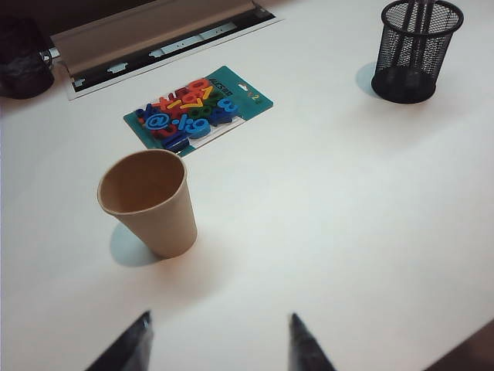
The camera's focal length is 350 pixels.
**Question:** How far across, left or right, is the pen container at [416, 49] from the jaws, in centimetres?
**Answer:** The left-right offset of the pen container at [416, 49] with respect to the end effector is 19.2 centimetres right.

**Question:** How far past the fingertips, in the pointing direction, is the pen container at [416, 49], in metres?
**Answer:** Along the gripper's pointing direction, the pen container at [416, 49] lies ahead of the fingertips by 0.367 metres.

